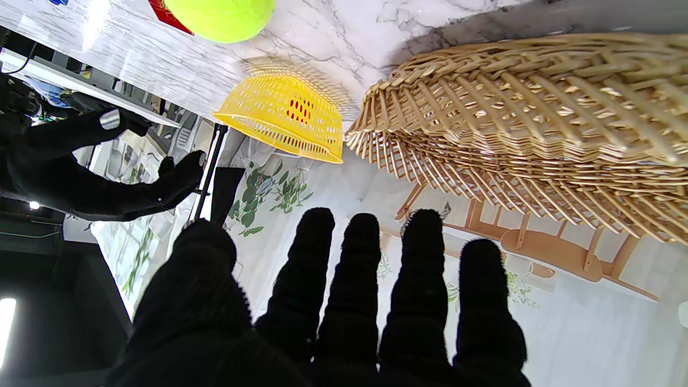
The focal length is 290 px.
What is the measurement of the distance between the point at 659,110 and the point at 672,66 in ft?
0.062

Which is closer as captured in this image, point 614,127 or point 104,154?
point 614,127

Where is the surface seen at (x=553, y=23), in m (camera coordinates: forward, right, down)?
(0.157, 0.117, -0.099)

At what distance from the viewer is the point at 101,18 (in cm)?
37.8

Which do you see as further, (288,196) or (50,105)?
(50,105)

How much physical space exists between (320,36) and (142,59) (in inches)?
17.19

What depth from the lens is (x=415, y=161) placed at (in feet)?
1.181

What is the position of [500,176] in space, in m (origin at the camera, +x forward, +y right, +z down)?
(0.336, 0.187, -0.034)

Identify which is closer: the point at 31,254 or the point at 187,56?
the point at 187,56

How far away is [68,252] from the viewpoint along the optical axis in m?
4.604

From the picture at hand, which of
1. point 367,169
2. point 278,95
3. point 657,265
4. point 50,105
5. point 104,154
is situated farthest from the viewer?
point 104,154

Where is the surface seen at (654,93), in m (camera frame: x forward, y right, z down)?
(0.121, 0.134, -0.047)

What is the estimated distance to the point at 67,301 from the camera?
13.171 feet

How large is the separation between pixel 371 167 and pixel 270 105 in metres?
0.556

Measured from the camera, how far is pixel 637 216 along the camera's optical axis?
0.250m

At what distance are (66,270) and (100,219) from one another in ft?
19.350

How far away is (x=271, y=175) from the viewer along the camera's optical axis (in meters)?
1.085

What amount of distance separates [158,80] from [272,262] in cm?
56.8

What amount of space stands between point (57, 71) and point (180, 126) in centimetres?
50.1

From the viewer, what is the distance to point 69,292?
421.2 cm

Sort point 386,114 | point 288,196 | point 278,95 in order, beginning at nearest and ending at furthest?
point 386,114, point 278,95, point 288,196

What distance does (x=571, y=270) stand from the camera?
55.7 cm

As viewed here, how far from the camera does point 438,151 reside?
35.4cm
